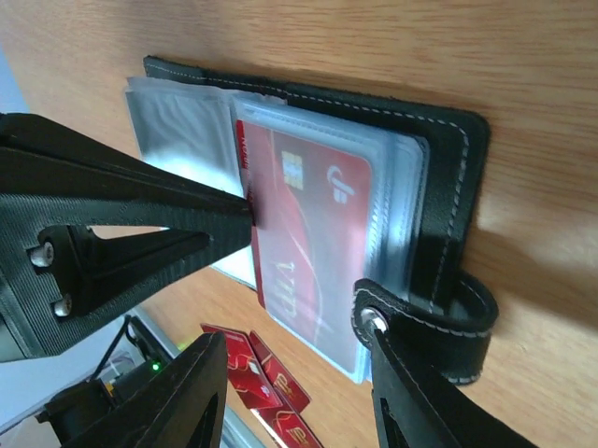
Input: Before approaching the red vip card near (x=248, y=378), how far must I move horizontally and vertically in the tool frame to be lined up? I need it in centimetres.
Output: left by 3.7 centimetres, then down by 14.6 centimetres
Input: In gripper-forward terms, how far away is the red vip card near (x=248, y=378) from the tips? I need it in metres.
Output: 0.118 metres
